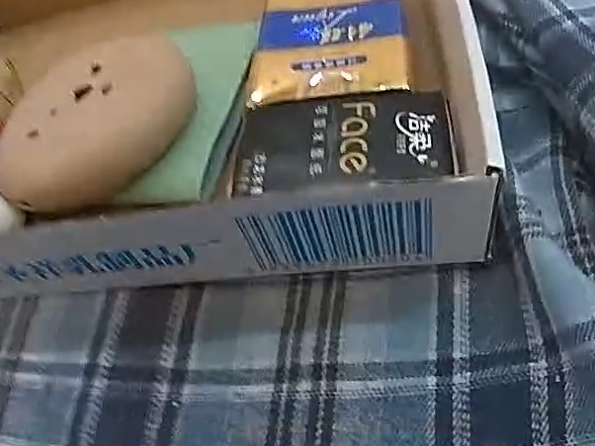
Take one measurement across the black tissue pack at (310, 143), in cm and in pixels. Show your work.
Actual size: about 6.4 cm
Endpoints: (232, 151), (451, 131)
Size in pixels = sqrt((451 - 232)^2 + (151 - 131)^2) = 220 px
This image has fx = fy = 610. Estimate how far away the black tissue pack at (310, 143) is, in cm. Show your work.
Distance = focal length * actual size / size in pixels = 610 * 6.4 / 220 = 17.7 cm
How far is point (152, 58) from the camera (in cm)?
20.1
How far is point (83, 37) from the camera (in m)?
0.26
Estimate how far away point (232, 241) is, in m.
0.16
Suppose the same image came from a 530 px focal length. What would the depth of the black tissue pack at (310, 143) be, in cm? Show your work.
Distance = focal length * actual size / size in pixels = 530 * 6.4 / 220 = 15.4 cm
